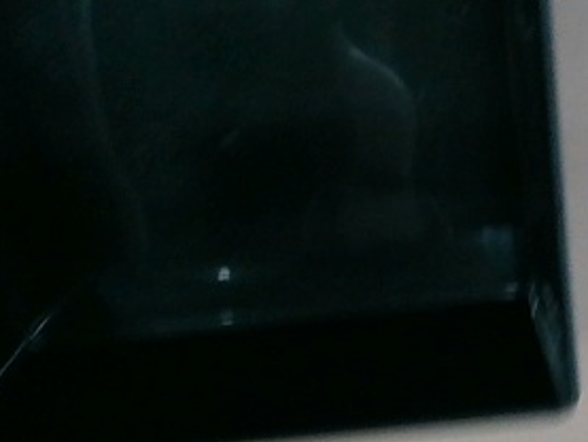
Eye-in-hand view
Question: What's the distance from my viewpoint to the point at (285, 409)? Reply in plain English.
Answer: Approximately 427 mm.

Question: How far away from the viewer does the point at (43, 202) sit? Reply in plain English.
Answer: Looks like 470 mm.

Question: Tell me if the point at (79, 370) is farther away than the point at (268, 20). True or false?
Answer: true

Question: I need to know: is the point at (381, 32) nearer the camera than the point at (249, 332) is? True or false?
Answer: true

Question: Let me know the depth of the point at (187, 188). Reply in plain English.
Answer: Roughly 455 mm from the viewpoint.

